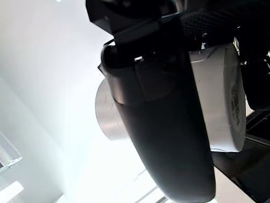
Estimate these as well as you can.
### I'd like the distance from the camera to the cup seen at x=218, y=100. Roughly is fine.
7 centimeters

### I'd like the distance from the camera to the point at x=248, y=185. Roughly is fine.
24 centimeters

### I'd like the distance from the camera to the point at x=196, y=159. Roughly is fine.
6 centimeters

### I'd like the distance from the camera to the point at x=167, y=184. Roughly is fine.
6 centimeters

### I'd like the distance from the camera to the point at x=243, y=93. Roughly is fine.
10 centimeters

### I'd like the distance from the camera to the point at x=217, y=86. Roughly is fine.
7 centimeters

